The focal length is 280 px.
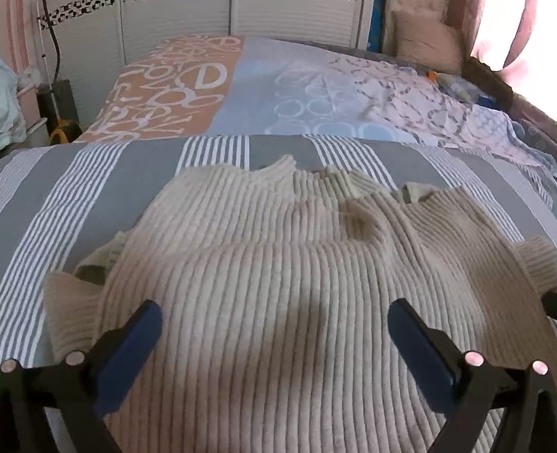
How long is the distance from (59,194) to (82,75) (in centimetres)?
246.4

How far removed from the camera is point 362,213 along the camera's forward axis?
0.221 metres

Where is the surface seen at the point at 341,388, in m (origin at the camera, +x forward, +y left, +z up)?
(0.113, -0.030, -0.077)

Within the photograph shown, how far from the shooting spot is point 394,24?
1721mm

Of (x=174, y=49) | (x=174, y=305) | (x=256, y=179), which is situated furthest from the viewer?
(x=174, y=49)

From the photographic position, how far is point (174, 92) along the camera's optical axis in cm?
94.1

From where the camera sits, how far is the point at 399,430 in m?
0.096

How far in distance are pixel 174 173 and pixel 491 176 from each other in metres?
0.493

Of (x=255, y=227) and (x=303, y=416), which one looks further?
(x=255, y=227)

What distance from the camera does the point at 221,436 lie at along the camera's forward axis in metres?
0.096

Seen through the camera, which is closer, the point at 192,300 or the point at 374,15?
the point at 192,300

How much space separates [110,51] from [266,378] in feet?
8.517

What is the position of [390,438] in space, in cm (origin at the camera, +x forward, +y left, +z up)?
(9.4, -5.3, -10.0)

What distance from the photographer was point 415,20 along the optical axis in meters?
1.590

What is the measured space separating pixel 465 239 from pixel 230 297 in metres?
0.207

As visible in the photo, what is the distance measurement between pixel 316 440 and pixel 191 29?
7.801ft

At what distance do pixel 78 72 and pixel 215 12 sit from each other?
134.5 centimetres

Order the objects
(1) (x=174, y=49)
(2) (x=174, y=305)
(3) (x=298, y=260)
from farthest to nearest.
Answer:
(1) (x=174, y=49)
(3) (x=298, y=260)
(2) (x=174, y=305)

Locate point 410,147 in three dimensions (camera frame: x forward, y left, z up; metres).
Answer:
(0.401, -0.215, 0.127)

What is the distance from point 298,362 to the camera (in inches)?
4.80

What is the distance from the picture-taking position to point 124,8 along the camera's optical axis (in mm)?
1424

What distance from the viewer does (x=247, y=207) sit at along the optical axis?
221mm

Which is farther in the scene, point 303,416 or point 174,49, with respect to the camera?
point 174,49
